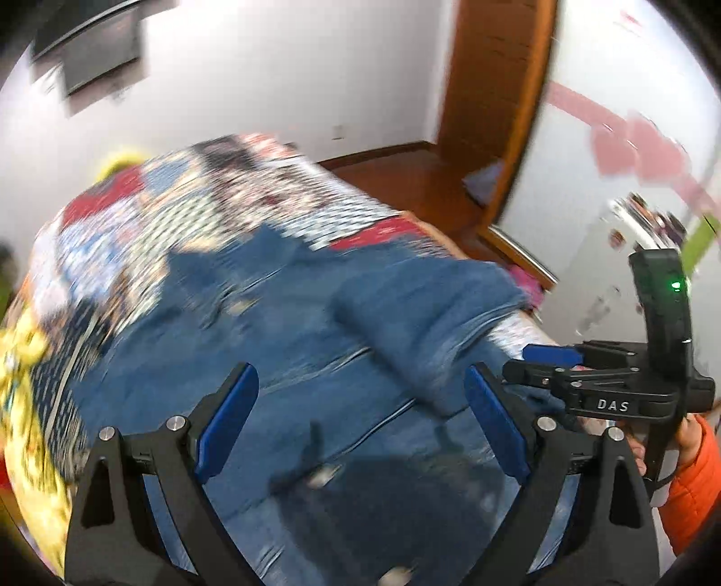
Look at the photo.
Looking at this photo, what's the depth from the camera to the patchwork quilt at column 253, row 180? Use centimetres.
51.4 cm
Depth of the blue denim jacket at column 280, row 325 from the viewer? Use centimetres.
28.6 cm
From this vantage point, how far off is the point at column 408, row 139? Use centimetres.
189.1 cm
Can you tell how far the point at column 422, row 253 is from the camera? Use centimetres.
38.6 cm
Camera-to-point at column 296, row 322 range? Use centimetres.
28.9 cm
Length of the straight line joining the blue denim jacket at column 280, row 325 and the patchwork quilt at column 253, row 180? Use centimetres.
37.8 cm
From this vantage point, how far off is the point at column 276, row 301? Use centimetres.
30.0 cm
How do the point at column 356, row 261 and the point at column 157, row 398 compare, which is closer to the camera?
the point at column 157, row 398
